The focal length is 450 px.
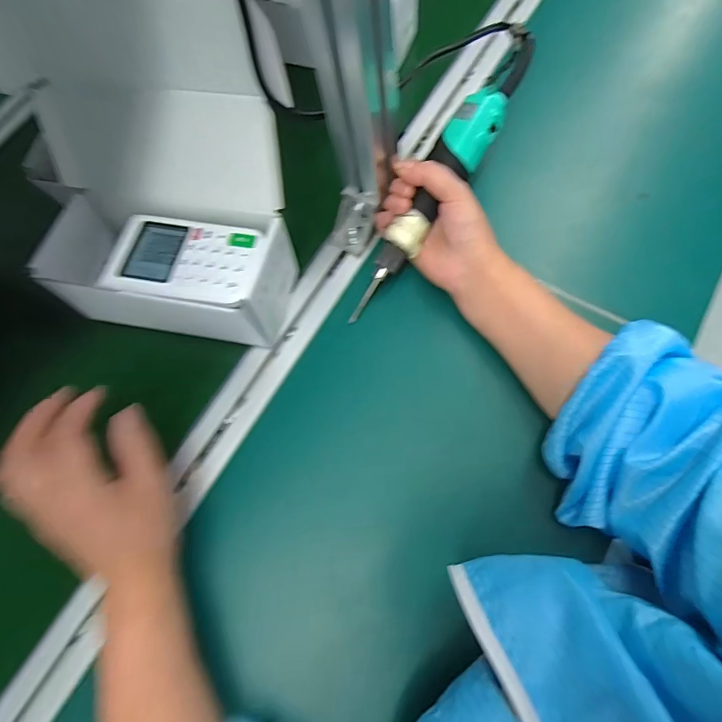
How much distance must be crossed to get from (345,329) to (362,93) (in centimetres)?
18.6

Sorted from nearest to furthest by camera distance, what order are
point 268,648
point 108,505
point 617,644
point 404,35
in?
point 617,644 → point 108,505 → point 268,648 → point 404,35

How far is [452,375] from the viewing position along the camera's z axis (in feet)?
1.338

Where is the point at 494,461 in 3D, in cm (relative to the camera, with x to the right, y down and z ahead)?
(11.8, 8.8, 38.3)

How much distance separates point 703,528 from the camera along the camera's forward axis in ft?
0.728

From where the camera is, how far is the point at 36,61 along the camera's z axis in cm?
32.0

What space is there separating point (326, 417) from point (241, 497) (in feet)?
0.321

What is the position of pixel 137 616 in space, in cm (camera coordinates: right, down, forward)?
(-15.2, 17.5, 31.8)

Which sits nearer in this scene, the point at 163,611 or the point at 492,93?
the point at 163,611

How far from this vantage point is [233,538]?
36.9 cm

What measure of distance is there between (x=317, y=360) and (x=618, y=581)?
0.958ft

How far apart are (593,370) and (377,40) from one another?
25.2 cm

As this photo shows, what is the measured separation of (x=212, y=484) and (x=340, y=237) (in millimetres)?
250

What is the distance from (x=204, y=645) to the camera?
33.6 cm

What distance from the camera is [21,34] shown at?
30.6cm

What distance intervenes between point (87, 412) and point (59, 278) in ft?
0.432

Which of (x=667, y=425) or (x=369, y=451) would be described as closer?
(x=667, y=425)

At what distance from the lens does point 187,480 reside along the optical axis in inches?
15.65

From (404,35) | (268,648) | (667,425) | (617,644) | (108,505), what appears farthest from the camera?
(404,35)

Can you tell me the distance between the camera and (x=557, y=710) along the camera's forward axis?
21.1 cm

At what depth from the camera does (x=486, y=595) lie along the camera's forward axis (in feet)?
0.863

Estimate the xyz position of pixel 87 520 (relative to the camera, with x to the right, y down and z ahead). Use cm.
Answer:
(-18.0, 10.6, 31.0)

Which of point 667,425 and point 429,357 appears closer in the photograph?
point 667,425
